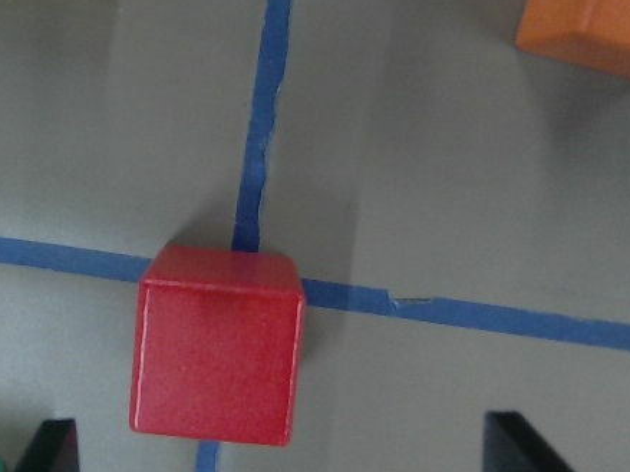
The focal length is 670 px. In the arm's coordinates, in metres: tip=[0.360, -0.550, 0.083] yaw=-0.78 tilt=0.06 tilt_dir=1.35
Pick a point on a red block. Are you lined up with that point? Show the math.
Red block: at (218, 312)
Going straight down, the gripper lands at: (271, 377)
Gap right in the image ~ -0.015 m
Gap up in the image ~ 0.020 m
Image right, in the arm's axes = (cos(yaw), sin(yaw)) = (cos(-0.78), sin(-0.78)) = (0.711, -0.703)
Image up, in the arm's axes = (-sin(yaw), cos(yaw)) = (0.703, 0.711)
Move = gap right * image right + gap up * image up = -0.015 * (0.711, -0.703) + 0.020 * (0.703, 0.711) = (0.003, 0.025) m
Goal = tip + move = (0.360, -0.550) + (0.003, 0.025) = (0.363, -0.525) m
Length of the move = sqrt(0.003**2 + 0.025**2) = 0.025 m
Lined up (within 0.02 m)? 0.025 >= 0.02, so no
